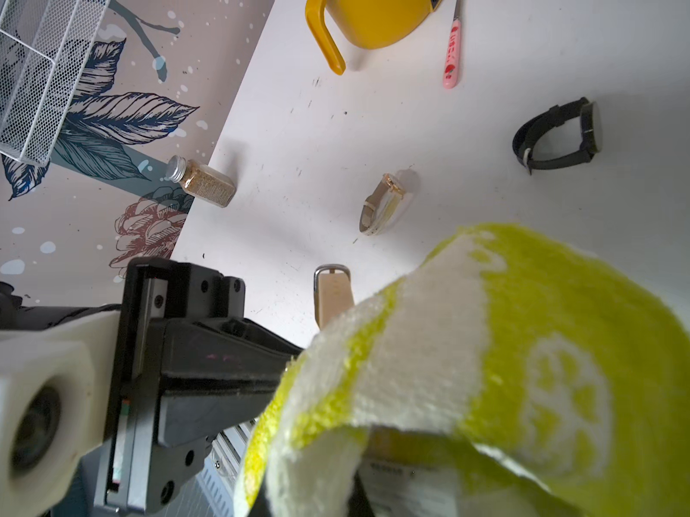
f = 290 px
Query: What's the camera depth reading for the black watch?
Result: 27.8 cm
Query: Is the spice jar more than 4 cm wide, edge to edge? (yes/no)
Result: yes
Query: If I'm looking through this camera, how far away is the spice jar?
Result: 52.2 cm
